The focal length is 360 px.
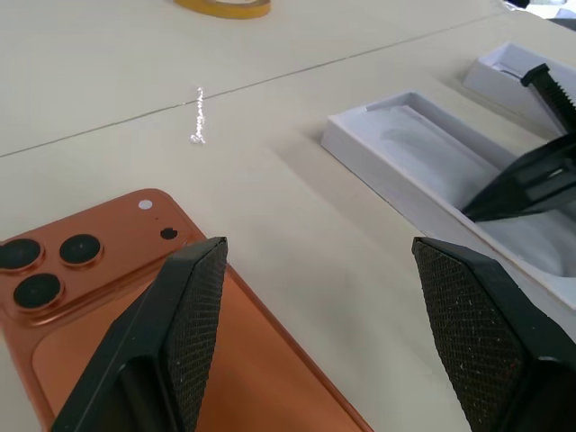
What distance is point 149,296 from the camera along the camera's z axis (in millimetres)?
69

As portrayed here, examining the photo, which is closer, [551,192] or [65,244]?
[65,244]

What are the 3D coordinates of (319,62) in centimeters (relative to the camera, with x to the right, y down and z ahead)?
(2.7, -14.2, 32.2)

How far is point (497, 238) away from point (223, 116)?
0.185 meters

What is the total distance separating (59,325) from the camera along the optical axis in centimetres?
12.4

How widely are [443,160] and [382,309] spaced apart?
0.140m

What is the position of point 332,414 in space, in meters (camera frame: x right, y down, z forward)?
(0.015, 0.066, 0.118)

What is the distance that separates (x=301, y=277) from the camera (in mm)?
161

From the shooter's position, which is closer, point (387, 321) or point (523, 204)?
point (387, 321)

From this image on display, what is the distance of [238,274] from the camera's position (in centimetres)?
15.6

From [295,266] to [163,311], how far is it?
0.104 meters

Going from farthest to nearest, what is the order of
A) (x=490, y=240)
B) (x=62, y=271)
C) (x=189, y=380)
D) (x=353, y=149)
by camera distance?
(x=353, y=149), (x=490, y=240), (x=62, y=271), (x=189, y=380)

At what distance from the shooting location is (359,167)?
21.9cm

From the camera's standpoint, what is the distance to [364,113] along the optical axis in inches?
10.12

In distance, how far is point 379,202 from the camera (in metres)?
0.210

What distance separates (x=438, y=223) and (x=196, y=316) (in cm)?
15.9

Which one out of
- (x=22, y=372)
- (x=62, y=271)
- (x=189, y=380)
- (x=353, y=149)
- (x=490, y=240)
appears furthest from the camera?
(x=353, y=149)

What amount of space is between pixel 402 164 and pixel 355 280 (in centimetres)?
10.7

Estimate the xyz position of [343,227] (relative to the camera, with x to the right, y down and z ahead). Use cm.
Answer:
(2.9, 0.5, 19.0)

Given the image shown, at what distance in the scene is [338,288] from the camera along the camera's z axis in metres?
0.161

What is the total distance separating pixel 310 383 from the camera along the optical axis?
0.124 m

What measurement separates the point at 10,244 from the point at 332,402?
0.450ft

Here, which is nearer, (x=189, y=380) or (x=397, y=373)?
(x=189, y=380)
